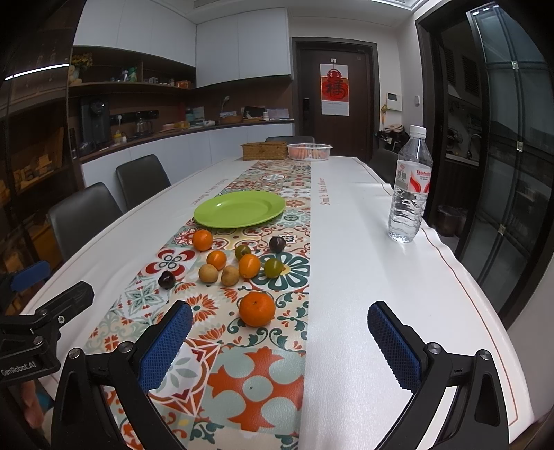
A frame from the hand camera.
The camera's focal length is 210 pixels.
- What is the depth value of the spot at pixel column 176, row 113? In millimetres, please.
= 1946
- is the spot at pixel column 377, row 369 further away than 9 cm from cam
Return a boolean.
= True
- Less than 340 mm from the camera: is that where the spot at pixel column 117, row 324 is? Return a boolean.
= True
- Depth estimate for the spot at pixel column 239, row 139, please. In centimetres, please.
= 203.0
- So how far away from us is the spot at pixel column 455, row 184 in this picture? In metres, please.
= 1.592
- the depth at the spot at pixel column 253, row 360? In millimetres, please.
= 191
